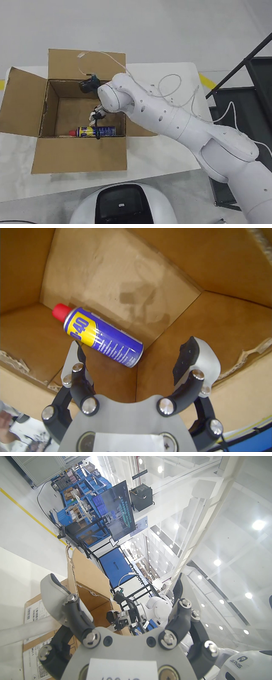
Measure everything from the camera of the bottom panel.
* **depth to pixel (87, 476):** 4.55 metres
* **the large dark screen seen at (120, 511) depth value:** 2.59 metres
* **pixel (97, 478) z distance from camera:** 4.44 metres
